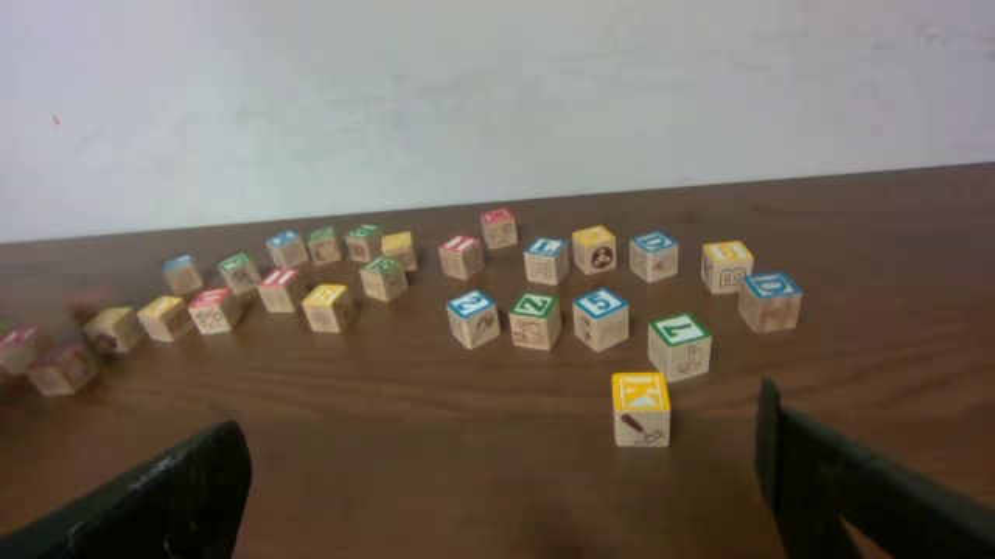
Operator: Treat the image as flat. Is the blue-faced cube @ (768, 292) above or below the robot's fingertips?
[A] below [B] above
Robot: B
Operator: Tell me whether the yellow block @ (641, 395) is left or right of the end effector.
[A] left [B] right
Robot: B
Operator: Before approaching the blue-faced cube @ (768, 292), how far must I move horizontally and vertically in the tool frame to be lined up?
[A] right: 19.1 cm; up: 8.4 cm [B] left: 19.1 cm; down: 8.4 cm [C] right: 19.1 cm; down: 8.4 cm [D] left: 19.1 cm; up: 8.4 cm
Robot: C
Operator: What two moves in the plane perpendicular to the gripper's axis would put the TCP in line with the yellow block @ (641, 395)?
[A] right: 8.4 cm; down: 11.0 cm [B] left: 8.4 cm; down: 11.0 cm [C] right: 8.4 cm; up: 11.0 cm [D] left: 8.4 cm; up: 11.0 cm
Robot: A
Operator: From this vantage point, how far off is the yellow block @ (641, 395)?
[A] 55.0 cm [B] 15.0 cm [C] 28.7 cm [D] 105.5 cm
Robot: C
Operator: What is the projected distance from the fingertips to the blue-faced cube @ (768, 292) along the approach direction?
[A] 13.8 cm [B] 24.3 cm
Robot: B
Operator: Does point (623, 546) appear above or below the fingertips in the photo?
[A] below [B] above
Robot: A
